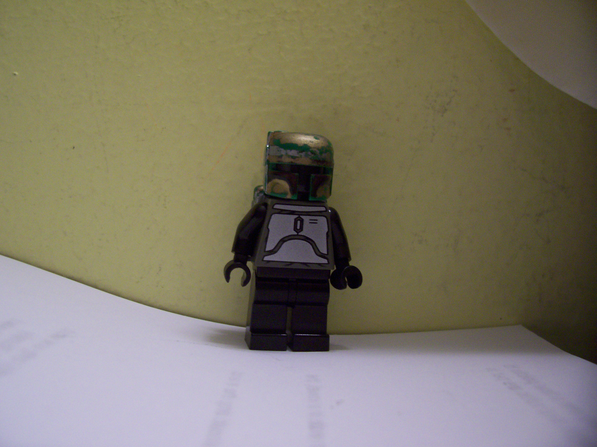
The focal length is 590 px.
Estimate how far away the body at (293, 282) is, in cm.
11.8
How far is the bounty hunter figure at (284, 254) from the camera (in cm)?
11.9
